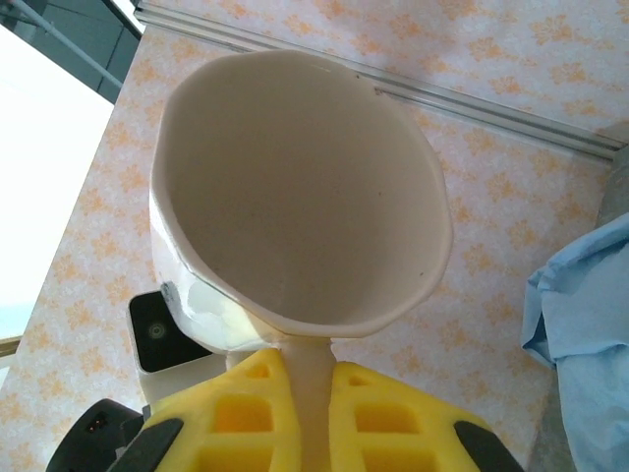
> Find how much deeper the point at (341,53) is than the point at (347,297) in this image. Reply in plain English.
Looks like 56.2 cm.
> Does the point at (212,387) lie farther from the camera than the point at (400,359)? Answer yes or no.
No
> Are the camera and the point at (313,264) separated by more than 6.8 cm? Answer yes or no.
Yes
